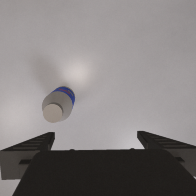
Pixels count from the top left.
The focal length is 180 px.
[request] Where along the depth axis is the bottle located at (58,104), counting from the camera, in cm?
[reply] 28.0cm
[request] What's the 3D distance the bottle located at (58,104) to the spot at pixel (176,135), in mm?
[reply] 304mm
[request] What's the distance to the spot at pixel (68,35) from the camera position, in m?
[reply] 0.384m
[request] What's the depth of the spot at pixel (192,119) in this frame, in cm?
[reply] 43.6cm
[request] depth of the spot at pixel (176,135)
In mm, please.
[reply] 441mm
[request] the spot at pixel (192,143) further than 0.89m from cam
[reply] No
